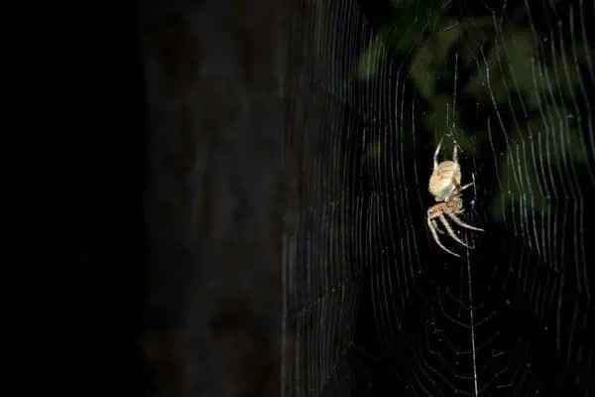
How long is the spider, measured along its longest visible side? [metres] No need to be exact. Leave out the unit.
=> 0.04
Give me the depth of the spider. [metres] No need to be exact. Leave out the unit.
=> 0.35
